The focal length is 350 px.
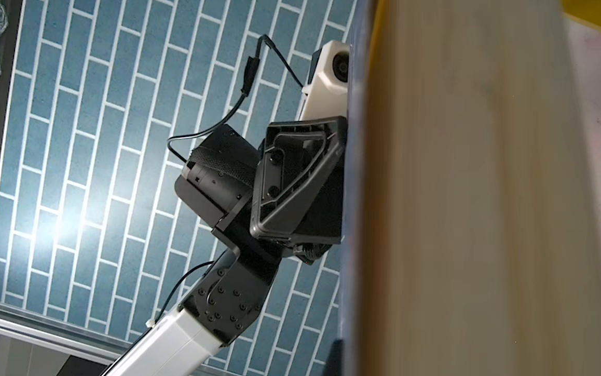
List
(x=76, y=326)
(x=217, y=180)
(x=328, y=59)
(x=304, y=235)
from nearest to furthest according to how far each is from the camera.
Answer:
(x=304, y=235) → (x=328, y=59) → (x=217, y=180) → (x=76, y=326)

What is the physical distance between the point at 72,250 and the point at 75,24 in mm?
385

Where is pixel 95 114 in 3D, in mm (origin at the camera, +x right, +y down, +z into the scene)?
(-351, -125, 688)

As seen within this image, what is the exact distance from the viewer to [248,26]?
1.986ft

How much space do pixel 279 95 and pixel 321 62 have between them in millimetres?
399

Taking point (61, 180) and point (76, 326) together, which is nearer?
point (61, 180)

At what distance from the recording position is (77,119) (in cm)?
69.6

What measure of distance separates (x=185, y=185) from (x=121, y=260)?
52.9 centimetres

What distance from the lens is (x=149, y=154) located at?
69.1 cm

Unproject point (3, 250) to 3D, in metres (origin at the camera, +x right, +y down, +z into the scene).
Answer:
(-0.543, 0.102, 0.787)

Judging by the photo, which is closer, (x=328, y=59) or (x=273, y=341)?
(x=328, y=59)

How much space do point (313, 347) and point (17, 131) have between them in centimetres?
65.4

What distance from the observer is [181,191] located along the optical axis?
303mm

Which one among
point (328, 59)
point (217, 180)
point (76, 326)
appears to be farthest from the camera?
point (76, 326)

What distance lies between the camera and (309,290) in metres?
0.707

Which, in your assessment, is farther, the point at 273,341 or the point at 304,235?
the point at 273,341

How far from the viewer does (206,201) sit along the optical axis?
0.977 ft

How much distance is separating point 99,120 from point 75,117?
42 mm

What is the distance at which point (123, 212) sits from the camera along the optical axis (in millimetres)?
728

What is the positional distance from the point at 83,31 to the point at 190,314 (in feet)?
1.822

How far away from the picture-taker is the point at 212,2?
60.7 centimetres

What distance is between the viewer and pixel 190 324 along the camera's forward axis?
12.56 inches

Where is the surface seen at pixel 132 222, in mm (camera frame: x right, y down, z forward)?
(-302, 55, 730)
